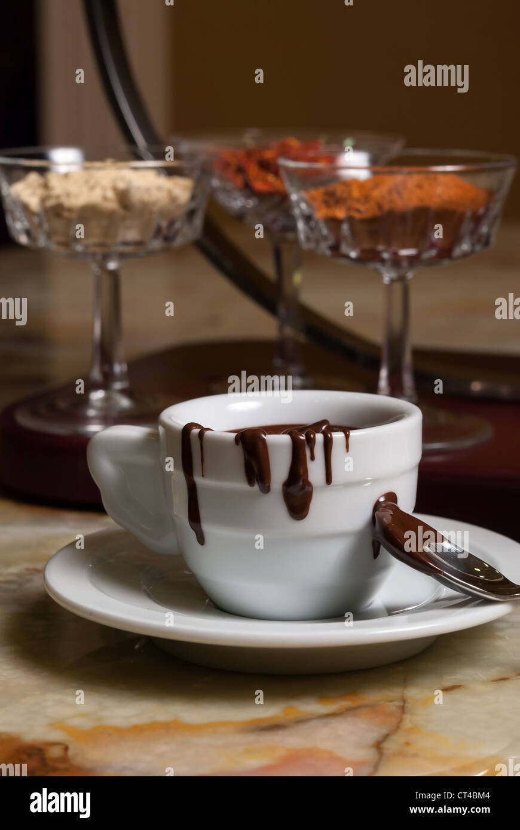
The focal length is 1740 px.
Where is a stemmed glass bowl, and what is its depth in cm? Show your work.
Location: (403, 240)
Opposite edges: (388, 163), (447, 447)
Size in the image = sqrt((447 - 388)^2 + (447 - 163)^2) = 290 px
Real size: about 10.2 cm
Distance from the camera = focal length * real size / size in the image = 1740 * 10.2 / 290 = 61.2 cm
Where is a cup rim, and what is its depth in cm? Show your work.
Location: (400, 409)
Opposite edges: (159, 417), (418, 409)
Size in the image = sqrt((418 - 159)^2 + (417 - 409)^2) = 259 px
Real size: about 6.8 cm
Distance from the camera = focal length * real size / size in the image = 1740 * 6.8 / 259 = 45.7 cm
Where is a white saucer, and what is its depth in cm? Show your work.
Location: (266, 643)
Opposite edges: (47, 590), (506, 613)
Size in the image = sqrt((506 - 47)^2 + (613 - 590)^2) = 460 px
Real size: about 11.6 cm
Distance from the camera = focal length * real size / size in the image = 1740 * 11.6 / 460 = 43.9 cm
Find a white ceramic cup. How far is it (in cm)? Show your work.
Location: (257, 519)
Opposite edges: (100, 489), (412, 507)
Size in the image = sqrt((412 - 100)^2 + (507 - 489)^2) = 313 px
Real size: about 8.0 cm
Distance from the camera = focal length * real size / size in the image = 1740 * 8.0 / 313 = 44.5 cm
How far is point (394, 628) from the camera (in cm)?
41.7
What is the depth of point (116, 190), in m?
0.639
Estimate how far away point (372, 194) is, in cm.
59.8
